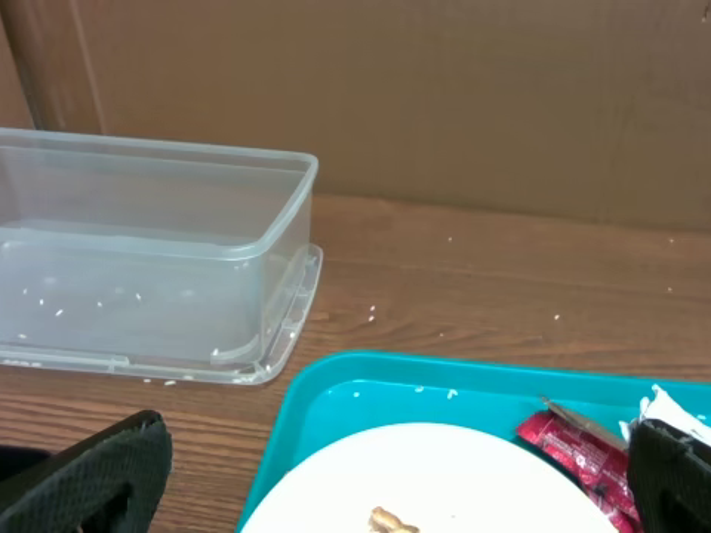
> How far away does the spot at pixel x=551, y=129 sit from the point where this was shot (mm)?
About 540 mm.
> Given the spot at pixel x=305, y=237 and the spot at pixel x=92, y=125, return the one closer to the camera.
The spot at pixel x=305, y=237.
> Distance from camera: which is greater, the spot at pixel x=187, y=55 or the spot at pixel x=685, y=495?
The spot at pixel x=187, y=55.
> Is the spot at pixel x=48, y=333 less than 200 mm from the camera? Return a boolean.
False
